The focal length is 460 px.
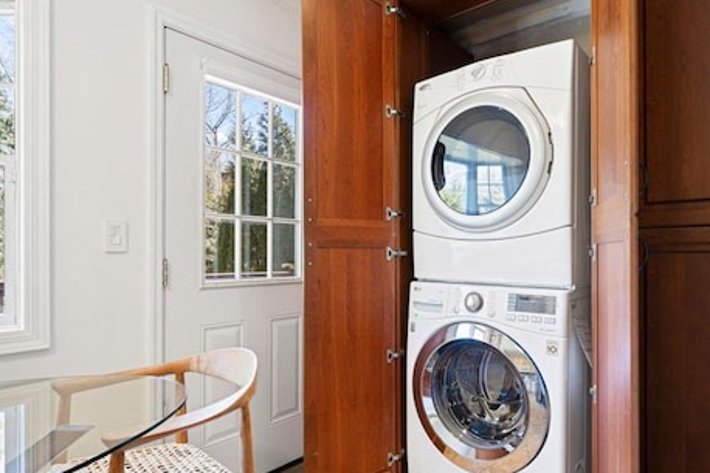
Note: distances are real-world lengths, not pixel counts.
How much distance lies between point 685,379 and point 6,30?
2660 mm

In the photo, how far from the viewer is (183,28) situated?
6.36ft

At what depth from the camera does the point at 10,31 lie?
64.9 inches

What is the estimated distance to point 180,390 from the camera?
132 cm

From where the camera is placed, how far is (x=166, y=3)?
1901 mm

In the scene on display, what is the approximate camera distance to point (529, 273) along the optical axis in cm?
164

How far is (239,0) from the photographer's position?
2.16 m

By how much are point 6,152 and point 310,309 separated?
1206mm

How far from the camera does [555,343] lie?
1518 millimetres

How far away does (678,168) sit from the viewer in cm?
156

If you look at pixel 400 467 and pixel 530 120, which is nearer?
pixel 530 120

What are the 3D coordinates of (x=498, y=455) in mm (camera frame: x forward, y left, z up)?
(1644, -522, -794)

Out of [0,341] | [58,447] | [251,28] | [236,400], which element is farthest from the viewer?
[251,28]

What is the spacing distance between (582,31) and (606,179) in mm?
1474

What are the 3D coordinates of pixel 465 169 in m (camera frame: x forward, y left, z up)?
(1.82, -0.45, 0.27)

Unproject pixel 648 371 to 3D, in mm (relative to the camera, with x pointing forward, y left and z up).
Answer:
(1611, -1052, -482)

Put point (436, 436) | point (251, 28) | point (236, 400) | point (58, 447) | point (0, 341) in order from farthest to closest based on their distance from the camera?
1. point (251, 28)
2. point (436, 436)
3. point (0, 341)
4. point (236, 400)
5. point (58, 447)

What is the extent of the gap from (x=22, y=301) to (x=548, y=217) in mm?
1811

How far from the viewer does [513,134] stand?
1704 millimetres

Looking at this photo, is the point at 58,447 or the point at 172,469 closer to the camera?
the point at 58,447

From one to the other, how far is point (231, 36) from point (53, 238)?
1.17 meters

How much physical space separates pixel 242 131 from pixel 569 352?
5.59 ft
